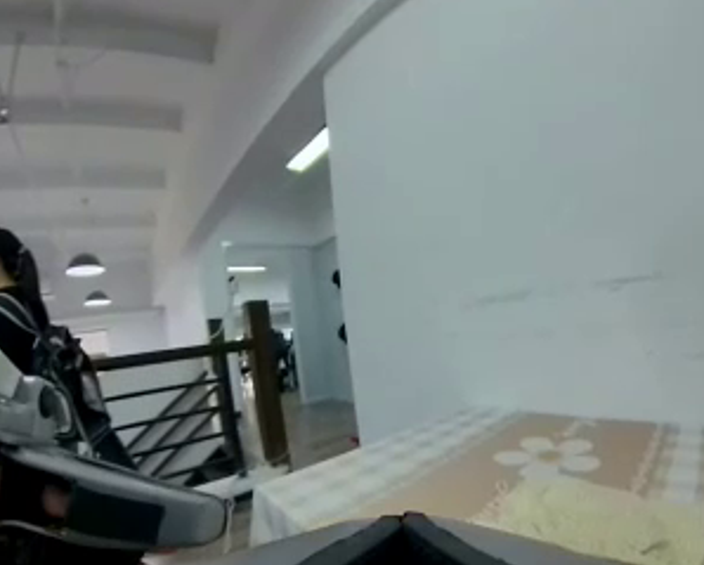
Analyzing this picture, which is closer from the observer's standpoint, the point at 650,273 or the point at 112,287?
the point at 650,273

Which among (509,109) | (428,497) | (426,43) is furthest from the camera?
(426,43)

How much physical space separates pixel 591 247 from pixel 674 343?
0.253 meters

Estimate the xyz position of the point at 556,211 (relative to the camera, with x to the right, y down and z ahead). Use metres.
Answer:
(0.437, -0.167, 0.706)

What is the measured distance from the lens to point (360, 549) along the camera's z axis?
2.97 inches

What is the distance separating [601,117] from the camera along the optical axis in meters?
0.617

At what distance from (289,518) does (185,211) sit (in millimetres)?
3955

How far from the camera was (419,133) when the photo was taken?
41.51 inches

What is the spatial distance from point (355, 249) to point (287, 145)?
1.168m

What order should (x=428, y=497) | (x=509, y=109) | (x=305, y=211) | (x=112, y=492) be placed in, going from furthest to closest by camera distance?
(x=305, y=211)
(x=509, y=109)
(x=428, y=497)
(x=112, y=492)

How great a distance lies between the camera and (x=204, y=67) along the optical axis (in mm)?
3232

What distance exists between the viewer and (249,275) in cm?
517.5

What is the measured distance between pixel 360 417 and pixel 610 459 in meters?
1.001

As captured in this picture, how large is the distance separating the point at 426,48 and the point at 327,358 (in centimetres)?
470.0

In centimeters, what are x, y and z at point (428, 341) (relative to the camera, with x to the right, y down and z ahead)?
(22.5, 17.1, 101.9)

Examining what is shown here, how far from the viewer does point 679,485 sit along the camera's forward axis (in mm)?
292

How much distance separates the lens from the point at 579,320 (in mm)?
653

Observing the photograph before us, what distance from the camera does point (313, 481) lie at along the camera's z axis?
55.2 cm

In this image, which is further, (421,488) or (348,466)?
(348,466)

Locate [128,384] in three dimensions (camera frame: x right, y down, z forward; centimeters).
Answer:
(-159.2, 66.1, 227.9)

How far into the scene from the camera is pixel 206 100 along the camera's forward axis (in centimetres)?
316.5

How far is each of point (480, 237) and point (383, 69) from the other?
741mm

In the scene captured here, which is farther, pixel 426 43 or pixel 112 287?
pixel 112 287
